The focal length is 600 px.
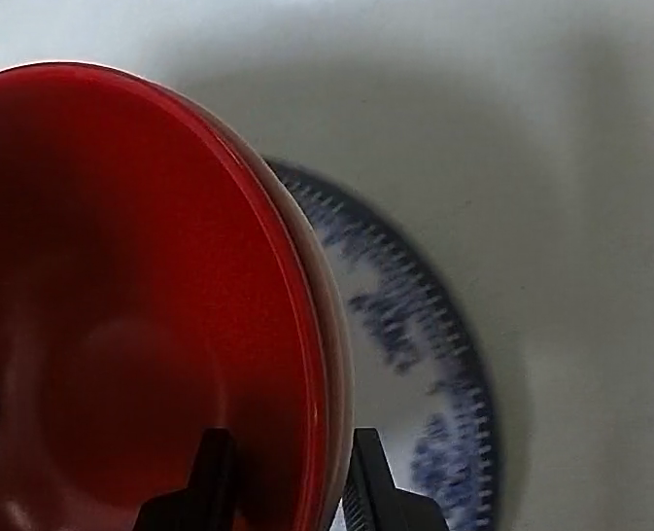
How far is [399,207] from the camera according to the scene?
0.21 metres

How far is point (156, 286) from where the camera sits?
14.1 centimetres

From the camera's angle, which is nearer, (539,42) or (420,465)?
(420,465)

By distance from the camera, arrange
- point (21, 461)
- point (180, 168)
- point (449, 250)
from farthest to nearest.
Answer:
point (449, 250) > point (21, 461) > point (180, 168)

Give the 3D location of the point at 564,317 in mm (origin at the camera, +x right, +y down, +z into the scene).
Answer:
(80, 17, 191)

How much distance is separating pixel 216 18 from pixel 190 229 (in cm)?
17.4

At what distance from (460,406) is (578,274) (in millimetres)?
66

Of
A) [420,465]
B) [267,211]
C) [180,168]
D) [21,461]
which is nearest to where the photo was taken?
[267,211]

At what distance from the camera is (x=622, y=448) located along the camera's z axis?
174 millimetres

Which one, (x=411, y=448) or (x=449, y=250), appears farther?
(x=449, y=250)

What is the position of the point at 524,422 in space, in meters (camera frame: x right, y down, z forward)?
(0.065, 0.051, 0.185)

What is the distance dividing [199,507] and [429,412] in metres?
0.10

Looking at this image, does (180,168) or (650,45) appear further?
(650,45)

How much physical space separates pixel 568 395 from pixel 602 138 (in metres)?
0.09

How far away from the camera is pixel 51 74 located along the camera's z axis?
0.10 meters

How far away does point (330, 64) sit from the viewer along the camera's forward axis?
0.24 meters

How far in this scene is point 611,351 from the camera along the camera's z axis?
18.4 cm

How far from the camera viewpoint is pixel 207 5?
26.5cm

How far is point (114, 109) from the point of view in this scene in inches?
4.25

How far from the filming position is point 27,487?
0.14m

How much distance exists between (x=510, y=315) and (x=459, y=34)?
0.12 meters

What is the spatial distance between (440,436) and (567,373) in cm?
5.2

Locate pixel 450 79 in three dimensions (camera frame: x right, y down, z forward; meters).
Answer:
(0.049, -0.073, 0.224)
